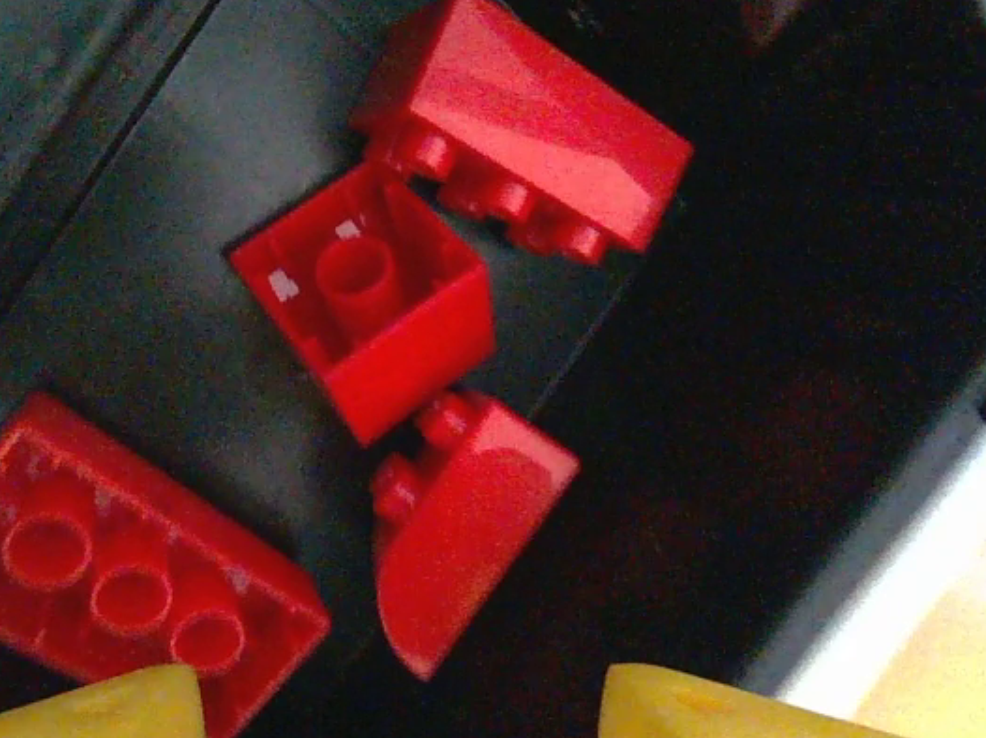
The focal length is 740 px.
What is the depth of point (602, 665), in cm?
11.9
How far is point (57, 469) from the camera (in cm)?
11.8
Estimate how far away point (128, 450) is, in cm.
13.1
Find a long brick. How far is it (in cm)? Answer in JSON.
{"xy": [109, 562], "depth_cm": 12.1}
